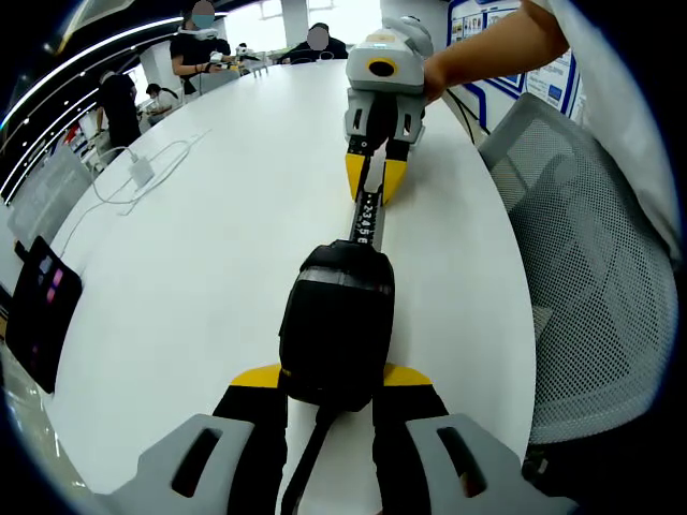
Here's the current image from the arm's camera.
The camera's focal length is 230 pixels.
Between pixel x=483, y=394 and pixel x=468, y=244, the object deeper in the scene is pixel x=468, y=244.
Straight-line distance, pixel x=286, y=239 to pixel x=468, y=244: 18.4 cm.
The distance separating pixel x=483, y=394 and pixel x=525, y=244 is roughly 20.8 cm.
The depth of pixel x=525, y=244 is 22.3 cm.
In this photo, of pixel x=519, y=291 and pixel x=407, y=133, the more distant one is pixel x=407, y=133.
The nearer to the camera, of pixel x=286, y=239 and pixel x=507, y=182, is pixel x=286, y=239.
